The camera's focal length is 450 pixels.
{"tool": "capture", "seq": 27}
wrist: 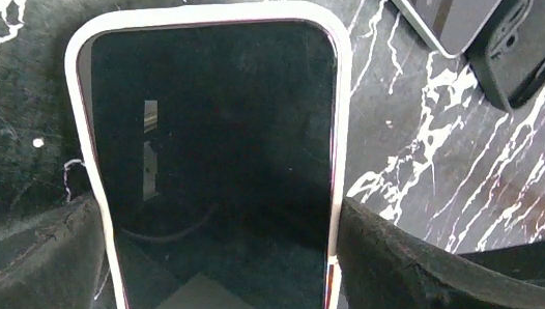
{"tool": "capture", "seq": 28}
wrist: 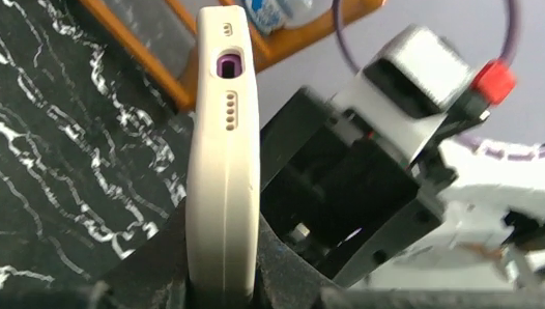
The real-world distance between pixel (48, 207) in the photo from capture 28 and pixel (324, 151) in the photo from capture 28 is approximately 26 cm.
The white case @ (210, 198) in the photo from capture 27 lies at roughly 14 cm from the camera.
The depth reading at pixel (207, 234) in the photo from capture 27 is 14 cm.
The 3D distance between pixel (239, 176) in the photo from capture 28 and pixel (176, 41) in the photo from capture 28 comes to 64 cm.
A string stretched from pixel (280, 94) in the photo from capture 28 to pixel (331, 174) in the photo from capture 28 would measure 54 cm.
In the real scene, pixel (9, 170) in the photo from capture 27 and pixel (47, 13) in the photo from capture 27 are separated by 5 cm, point to point.
